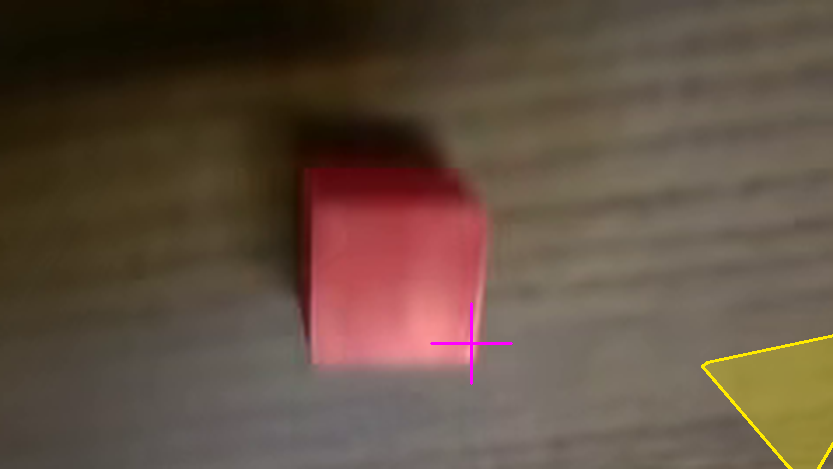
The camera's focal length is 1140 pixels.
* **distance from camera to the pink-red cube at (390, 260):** 16 cm.
